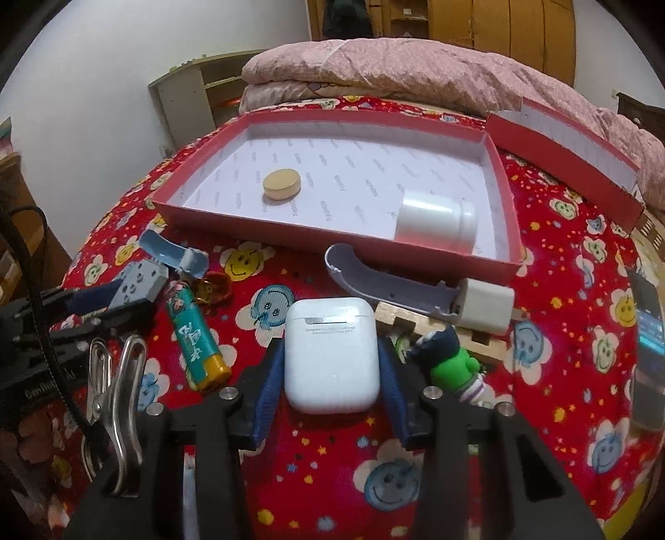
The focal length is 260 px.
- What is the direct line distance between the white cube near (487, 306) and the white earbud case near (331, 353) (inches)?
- 3.1 in
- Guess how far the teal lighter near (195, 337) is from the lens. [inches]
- 5.1 in
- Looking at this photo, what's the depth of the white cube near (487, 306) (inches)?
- 4.3 in
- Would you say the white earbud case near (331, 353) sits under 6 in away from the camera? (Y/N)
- Y
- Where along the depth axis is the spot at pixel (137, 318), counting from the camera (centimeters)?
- 13.1 cm
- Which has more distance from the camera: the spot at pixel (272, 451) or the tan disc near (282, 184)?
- the tan disc near (282, 184)
